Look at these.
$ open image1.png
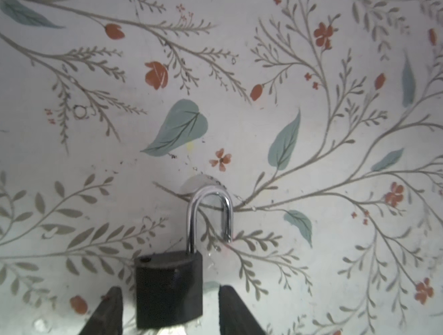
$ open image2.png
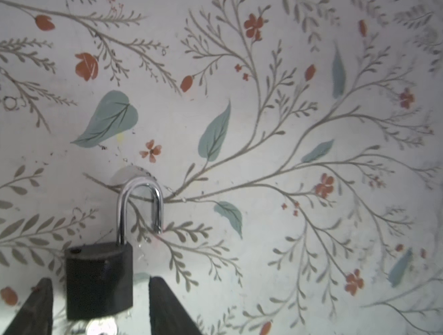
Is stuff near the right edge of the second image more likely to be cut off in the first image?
yes
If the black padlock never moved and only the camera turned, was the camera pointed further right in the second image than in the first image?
yes
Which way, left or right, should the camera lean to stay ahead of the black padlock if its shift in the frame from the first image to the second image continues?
left
